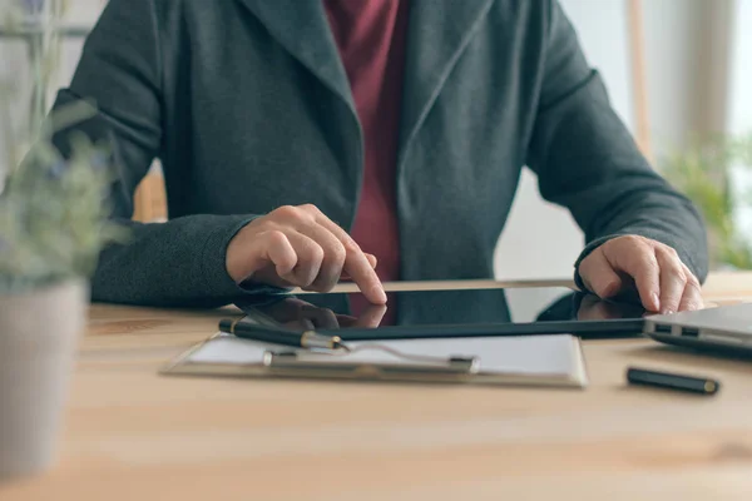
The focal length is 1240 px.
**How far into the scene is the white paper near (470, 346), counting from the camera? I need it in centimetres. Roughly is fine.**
68 centimetres

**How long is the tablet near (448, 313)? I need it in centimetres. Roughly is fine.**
26 centimetres

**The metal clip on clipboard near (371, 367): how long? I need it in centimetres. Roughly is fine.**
11 centimetres

